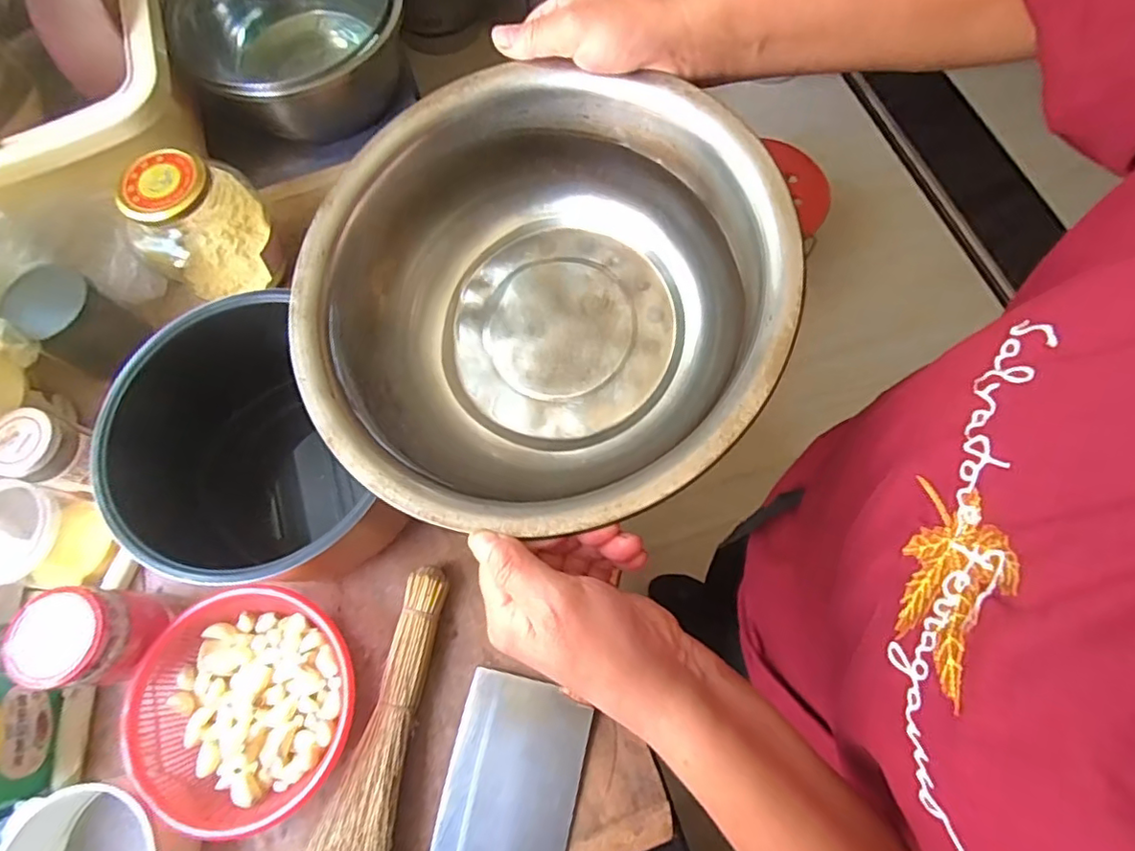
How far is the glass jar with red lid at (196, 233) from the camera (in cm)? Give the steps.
Edge pixels: (121, 213), (268, 214)
Physical size: about 15.0 cm
Size in pixels = sqrt((268 - 121)^2 + (214 - 213)^2) = 147 px
Focal length: about 580 px
Distance = focal length * physical size / size in pixels = 580 * 15.0 / 147 = 59.2 cm
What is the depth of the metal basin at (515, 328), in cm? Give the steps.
Edge pixels: (289, 292), (805, 292)
Physical size: about 31.0 cm
Size in pixels = 805 - 289 = 516 px
Distance = focal length * physical size / size in pixels = 580 * 31.0 / 516 = 34.8 cm
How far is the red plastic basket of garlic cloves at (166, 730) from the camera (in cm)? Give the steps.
Edge pixels: (237, 588), (237, 840)
Physical size: about 20.8 cm
Size in pixels = 840 - 588 = 252 px
Distance = focal length * physical size / size in pixels = 580 * 20.8 / 252 = 47.9 cm
